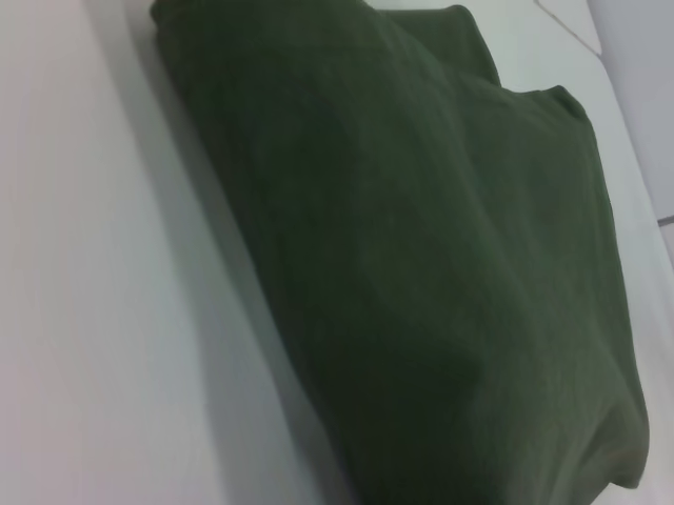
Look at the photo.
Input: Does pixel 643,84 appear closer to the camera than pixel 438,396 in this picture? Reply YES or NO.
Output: NO.
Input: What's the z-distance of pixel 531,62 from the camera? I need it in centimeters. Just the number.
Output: 49.0
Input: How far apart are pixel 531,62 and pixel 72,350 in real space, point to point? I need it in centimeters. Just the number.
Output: 43.9
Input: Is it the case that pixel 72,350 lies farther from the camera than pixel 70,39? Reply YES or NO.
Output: NO.
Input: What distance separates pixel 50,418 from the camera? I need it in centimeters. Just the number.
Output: 13.4
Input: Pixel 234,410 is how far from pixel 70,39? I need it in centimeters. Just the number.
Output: 10.6
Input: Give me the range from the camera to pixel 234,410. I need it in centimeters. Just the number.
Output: 17.2
